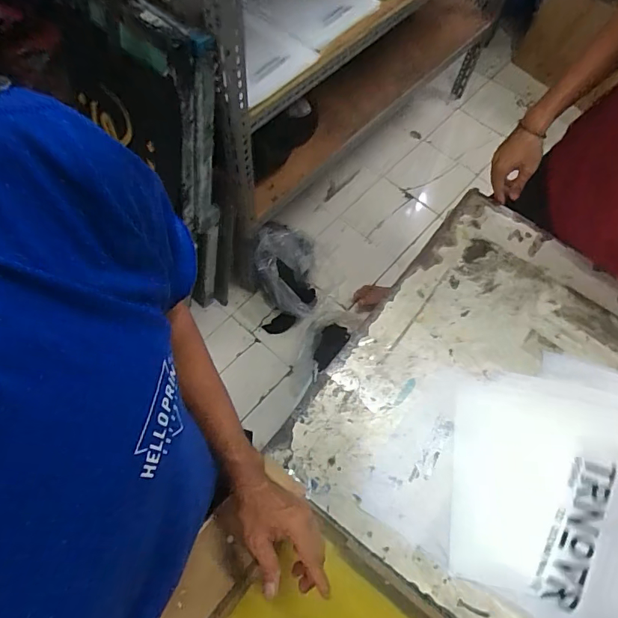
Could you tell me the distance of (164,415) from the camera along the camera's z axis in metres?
0.281

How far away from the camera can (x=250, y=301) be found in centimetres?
156.3

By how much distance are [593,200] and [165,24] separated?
2.762 ft

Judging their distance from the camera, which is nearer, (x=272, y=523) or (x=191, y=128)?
(x=272, y=523)

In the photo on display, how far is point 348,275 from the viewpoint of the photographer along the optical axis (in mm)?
1649

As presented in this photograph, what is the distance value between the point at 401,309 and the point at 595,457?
0.346m

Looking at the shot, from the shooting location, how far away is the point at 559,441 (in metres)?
0.641

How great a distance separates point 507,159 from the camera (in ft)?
2.515

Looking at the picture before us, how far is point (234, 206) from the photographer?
3.974 feet

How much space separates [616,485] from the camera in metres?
0.588

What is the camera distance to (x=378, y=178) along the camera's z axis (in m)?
1.860

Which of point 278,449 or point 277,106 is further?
point 277,106

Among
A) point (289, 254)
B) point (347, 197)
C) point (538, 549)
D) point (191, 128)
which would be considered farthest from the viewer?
point (347, 197)

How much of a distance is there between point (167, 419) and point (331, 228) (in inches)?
59.58

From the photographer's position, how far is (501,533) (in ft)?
1.991

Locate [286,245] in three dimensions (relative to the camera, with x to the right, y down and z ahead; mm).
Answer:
(-77, -214, 1493)

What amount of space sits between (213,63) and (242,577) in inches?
33.41

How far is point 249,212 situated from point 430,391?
75.0cm

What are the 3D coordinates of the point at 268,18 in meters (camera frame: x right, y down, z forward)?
(-0.099, -0.717, 1.088)

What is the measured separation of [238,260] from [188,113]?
612 millimetres

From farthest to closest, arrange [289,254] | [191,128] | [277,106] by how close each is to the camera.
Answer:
1. [289,254]
2. [277,106]
3. [191,128]

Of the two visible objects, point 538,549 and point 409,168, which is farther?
point 409,168

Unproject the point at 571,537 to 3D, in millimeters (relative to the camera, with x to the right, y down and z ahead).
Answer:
(349, 304, 586)
